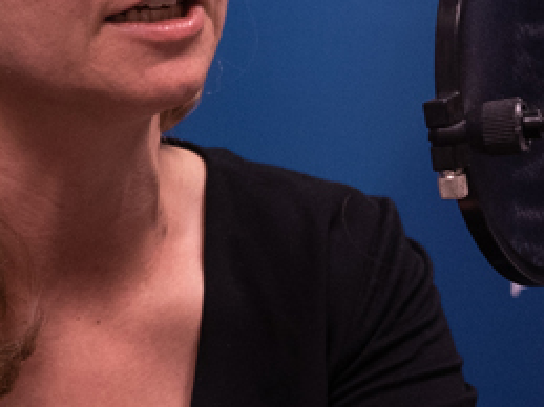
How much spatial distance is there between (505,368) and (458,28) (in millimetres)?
1120

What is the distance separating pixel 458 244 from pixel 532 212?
0.98 meters

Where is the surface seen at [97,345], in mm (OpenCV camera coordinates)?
(-141, 115, 1110)

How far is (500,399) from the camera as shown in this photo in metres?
1.70

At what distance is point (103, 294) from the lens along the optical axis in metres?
1.13

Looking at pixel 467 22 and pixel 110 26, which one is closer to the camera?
pixel 467 22

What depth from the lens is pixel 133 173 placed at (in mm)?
1122

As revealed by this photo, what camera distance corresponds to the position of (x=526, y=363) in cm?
169

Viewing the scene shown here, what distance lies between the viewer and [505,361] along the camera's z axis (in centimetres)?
169

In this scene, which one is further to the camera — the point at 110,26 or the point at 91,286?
the point at 91,286

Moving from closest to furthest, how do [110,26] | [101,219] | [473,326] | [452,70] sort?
[452,70]
[110,26]
[101,219]
[473,326]

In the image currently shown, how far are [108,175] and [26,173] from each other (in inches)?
2.5

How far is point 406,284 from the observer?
1.19 m

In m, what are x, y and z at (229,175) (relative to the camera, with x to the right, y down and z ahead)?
(-0.04, -0.03, 1.24)

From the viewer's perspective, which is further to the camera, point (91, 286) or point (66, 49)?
point (91, 286)

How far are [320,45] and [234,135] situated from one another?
159 millimetres

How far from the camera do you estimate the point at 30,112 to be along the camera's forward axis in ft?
3.47

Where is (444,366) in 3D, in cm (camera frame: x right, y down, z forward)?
(15, 14, 115)

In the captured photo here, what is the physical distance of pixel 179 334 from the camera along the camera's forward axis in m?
1.14

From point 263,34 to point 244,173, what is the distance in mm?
425

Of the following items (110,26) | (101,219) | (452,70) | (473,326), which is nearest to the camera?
(452,70)

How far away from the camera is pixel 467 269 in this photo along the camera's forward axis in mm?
1674

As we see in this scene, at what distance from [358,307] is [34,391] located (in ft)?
0.92
